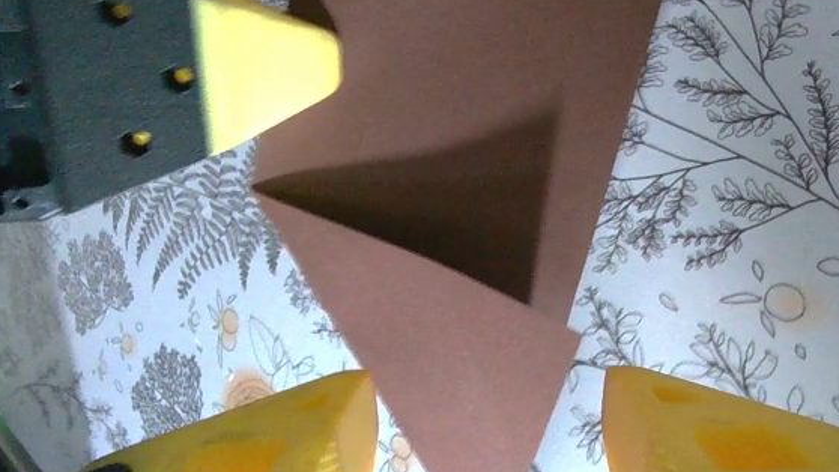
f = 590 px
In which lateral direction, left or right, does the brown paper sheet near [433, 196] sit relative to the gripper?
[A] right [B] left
[B] left
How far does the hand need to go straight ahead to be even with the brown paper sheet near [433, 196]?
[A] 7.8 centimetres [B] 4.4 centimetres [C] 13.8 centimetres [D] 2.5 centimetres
[A] 7.8 centimetres
